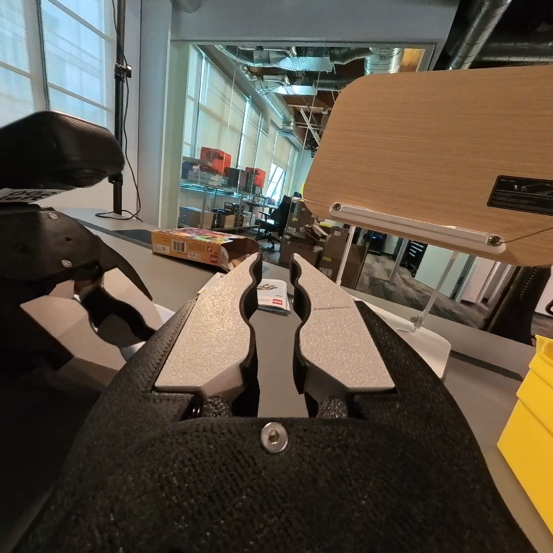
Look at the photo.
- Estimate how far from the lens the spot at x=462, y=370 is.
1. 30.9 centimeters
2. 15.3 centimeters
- 1. 30.9 centimeters
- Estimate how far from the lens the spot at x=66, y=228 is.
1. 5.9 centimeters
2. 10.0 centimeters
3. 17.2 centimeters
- 3. 17.2 centimeters
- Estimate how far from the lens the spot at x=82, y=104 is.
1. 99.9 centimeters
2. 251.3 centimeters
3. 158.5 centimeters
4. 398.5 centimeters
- 2. 251.3 centimeters
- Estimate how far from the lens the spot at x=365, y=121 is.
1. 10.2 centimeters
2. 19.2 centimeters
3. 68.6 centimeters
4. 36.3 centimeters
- 4. 36.3 centimeters
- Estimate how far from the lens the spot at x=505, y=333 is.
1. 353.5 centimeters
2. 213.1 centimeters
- 2. 213.1 centimeters
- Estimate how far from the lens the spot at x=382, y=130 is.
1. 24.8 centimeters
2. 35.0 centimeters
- 2. 35.0 centimeters
